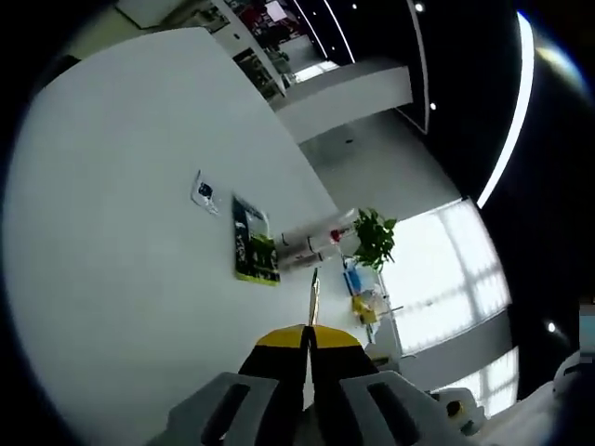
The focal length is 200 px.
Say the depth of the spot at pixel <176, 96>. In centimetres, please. 21.8 centimetres.
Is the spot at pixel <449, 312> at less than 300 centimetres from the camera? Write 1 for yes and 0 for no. 1
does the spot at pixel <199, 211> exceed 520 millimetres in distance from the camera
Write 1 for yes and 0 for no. 0
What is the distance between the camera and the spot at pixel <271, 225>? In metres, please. 0.419 metres.
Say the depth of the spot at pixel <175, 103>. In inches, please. 8.5 inches.
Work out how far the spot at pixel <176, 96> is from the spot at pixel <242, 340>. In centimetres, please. 40.2 centimetres.
